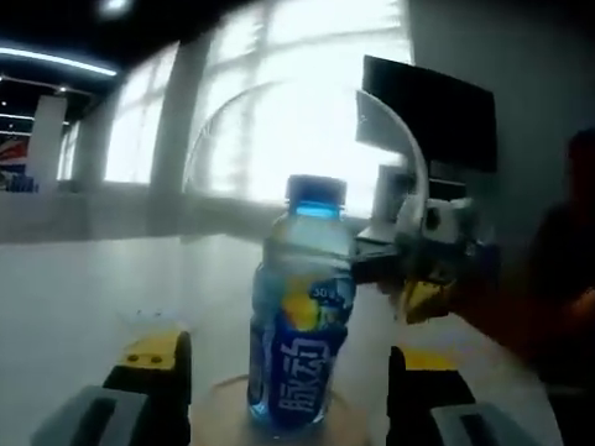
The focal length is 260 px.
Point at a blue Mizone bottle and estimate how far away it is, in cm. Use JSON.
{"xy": [304, 287], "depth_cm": 14.8}
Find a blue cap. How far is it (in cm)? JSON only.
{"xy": [312, 188], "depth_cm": 15.8}
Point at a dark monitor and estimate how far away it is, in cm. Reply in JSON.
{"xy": [447, 113], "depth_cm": 82.9}
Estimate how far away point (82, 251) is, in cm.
61.2
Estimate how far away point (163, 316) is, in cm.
37.8
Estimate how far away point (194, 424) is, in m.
0.17
